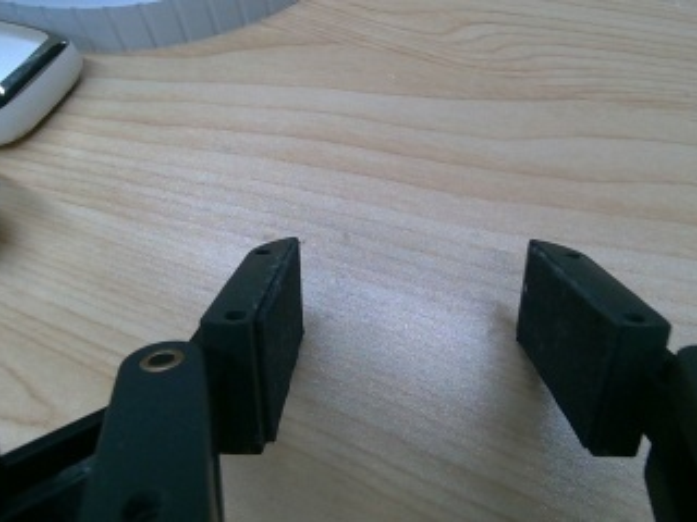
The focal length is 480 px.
Pixel x=345, y=114 has a depth from the camera of 5.6 inches.
Along the optical axis, pixel x=382, y=249 is offset behind pixel x=606, y=409 by 2.0 inches.
The Euclidean distance from pixel x=606, y=409 to pixel x=382, y=249 measures 2.6 inches.
From where the picture was taken, pixel x=258, y=107 is about 5.7 inches away.
Between pixel x=615, y=240 and pixel x=377, y=85, the greater distance from the camera belongs to pixel x=377, y=85.
